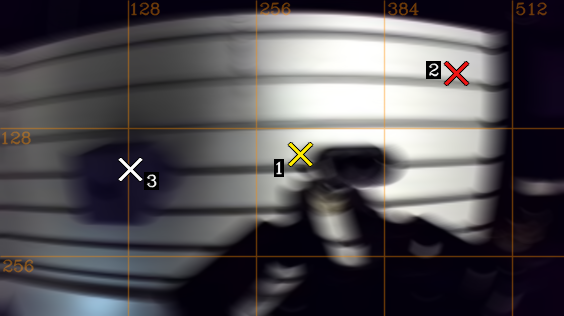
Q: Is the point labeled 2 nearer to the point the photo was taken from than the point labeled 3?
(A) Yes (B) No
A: B
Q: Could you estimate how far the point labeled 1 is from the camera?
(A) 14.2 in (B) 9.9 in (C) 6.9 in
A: A
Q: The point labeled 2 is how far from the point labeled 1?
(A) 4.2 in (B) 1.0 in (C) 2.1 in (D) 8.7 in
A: D
